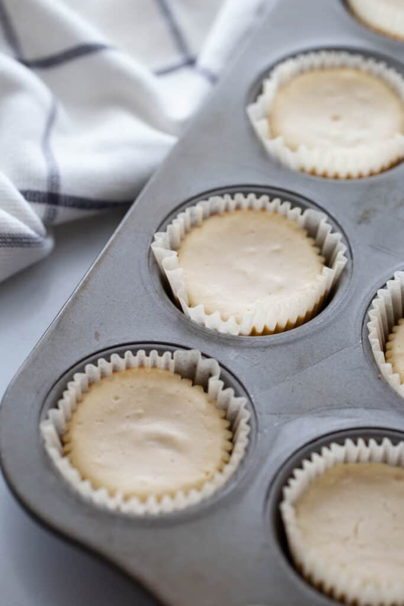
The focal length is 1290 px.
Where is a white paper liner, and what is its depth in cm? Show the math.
Location: (163, 362)
Edge pixels: (45, 448), (245, 406)
Apparent size = sqrt((245 - 45)**2 + (448 - 406)**2) = 204 px
Actual size ~ 6.8 cm
Distance from the camera = focal length * actual size / apparent size = 1290 * 6.8 / 204 = 43.0 cm
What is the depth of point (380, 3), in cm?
56.2
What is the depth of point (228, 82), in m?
0.532
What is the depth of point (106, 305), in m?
0.449
